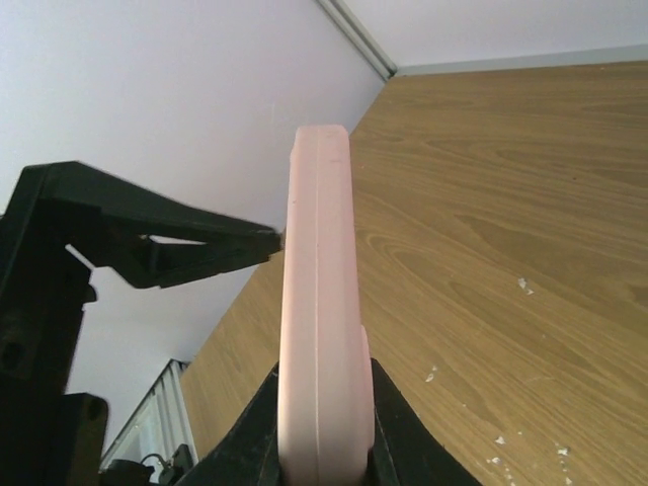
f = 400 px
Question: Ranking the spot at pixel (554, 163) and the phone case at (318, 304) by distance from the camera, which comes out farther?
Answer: spot at pixel (554, 163)

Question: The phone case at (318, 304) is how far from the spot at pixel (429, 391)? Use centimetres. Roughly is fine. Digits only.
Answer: 36

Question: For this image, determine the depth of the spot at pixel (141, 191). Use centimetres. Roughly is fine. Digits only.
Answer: 14

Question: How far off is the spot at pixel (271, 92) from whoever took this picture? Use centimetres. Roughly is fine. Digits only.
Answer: 71

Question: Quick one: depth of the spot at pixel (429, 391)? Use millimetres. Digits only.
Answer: 376

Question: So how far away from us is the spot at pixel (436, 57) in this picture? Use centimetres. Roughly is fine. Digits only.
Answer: 66

